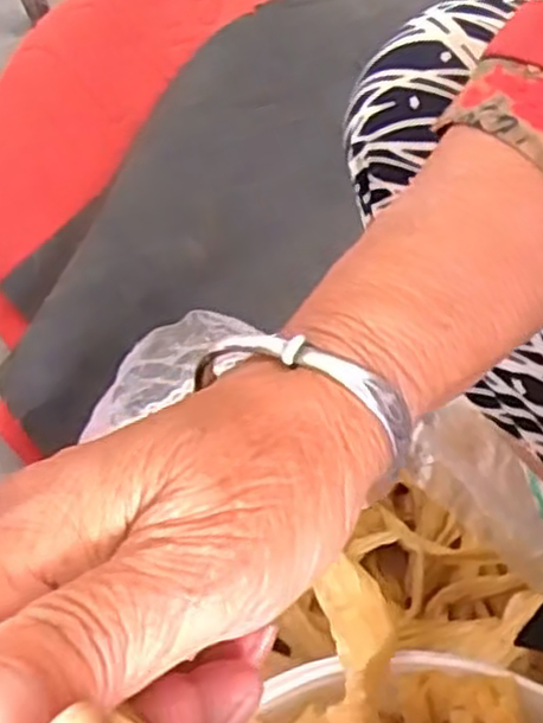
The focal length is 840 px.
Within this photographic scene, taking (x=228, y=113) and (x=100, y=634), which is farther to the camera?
(x=228, y=113)

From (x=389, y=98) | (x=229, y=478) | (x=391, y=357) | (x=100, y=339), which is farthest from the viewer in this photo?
(x=100, y=339)

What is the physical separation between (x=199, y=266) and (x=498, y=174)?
455 millimetres

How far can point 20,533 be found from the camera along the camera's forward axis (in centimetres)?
16.0

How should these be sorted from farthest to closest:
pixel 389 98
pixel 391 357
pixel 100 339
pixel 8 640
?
1. pixel 100 339
2. pixel 389 98
3. pixel 391 357
4. pixel 8 640

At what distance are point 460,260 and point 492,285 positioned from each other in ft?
0.035

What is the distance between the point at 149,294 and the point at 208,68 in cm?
20.2

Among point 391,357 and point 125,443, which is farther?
point 391,357

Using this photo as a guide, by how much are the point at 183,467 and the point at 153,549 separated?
16 millimetres

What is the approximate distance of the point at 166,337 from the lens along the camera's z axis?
16.80 inches

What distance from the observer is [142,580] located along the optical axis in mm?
155

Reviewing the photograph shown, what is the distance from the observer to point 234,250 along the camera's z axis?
67.1 cm

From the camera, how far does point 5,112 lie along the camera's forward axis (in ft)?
2.396

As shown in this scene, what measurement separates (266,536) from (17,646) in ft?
0.155

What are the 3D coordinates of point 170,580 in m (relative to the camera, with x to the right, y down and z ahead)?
(-0.018, 0.038, 0.156)

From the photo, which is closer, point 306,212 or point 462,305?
point 462,305

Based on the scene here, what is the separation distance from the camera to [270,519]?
167 millimetres

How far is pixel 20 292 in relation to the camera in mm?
772

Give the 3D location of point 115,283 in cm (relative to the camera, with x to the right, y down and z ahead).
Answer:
(-12.3, -6.2, 66.0)

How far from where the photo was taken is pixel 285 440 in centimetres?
17.9

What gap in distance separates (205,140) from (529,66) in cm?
46.6

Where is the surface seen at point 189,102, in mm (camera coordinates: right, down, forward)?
(-69, -218, 683)

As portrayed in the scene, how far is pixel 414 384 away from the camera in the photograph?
20.9cm
